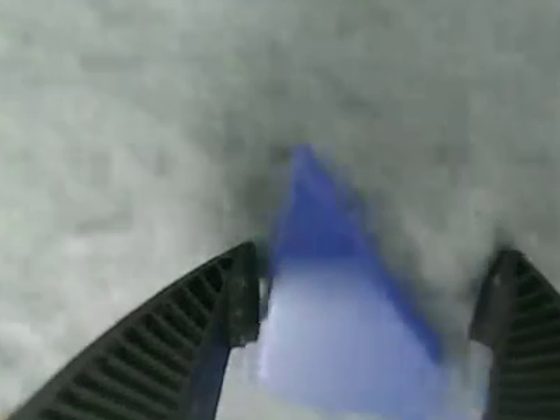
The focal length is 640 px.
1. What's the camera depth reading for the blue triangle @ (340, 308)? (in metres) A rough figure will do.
0.12 metres
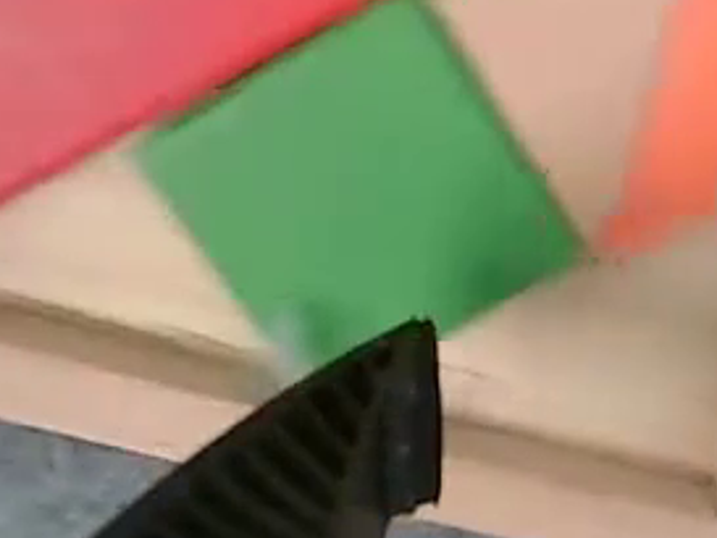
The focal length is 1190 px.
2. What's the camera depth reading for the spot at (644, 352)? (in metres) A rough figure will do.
0.15 metres
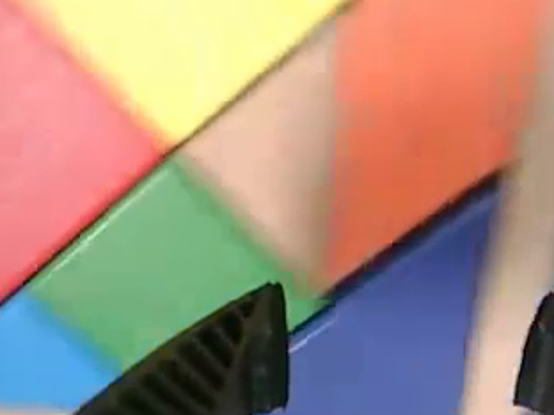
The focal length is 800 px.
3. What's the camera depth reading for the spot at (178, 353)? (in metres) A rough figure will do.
0.11 metres
